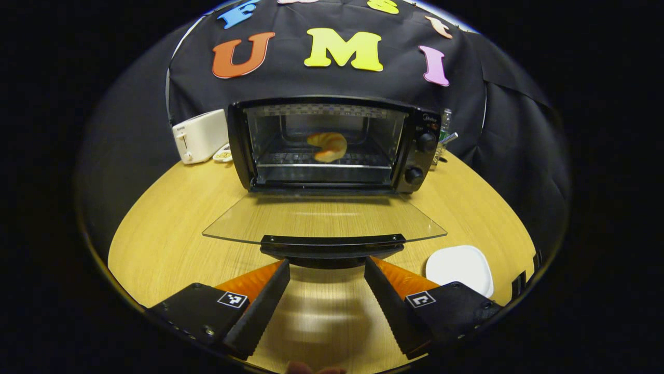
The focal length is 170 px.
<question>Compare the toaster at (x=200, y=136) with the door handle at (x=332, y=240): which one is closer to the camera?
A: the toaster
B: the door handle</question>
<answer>B: the door handle</answer>
